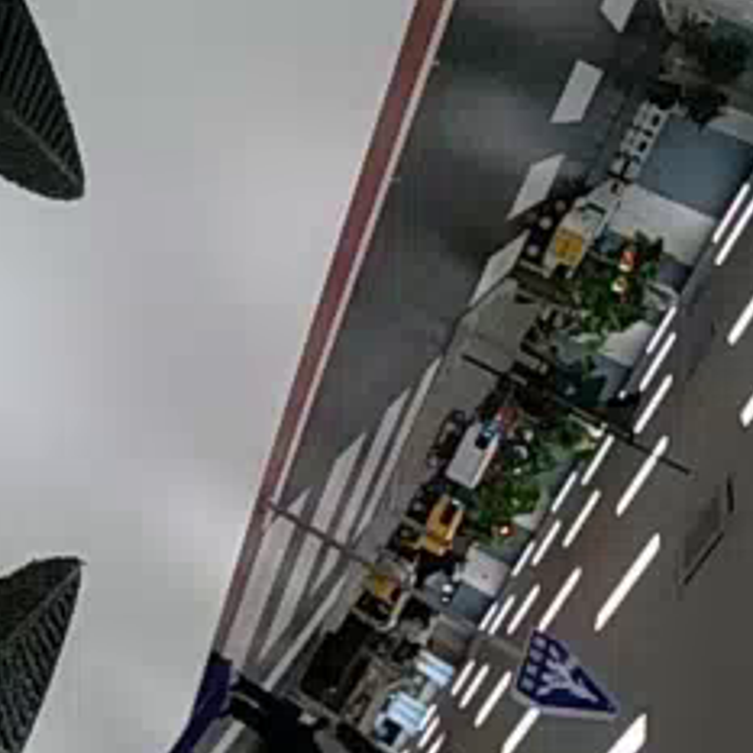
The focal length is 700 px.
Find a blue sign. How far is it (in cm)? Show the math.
Position in the image: (560, 689)
Edges: (521, 663), (614, 700)
Size in pixels = √((614 − 521)² + (700 − 663)²) = 100 px
Physical size ≈ 44.4 cm
Distance from the camera = focal length × physical size / size in pixels = 700 × 44.4 / 100 = 310.8 cm
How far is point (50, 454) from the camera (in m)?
0.37
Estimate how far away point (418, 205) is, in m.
3.74
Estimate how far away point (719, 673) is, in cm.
399.2
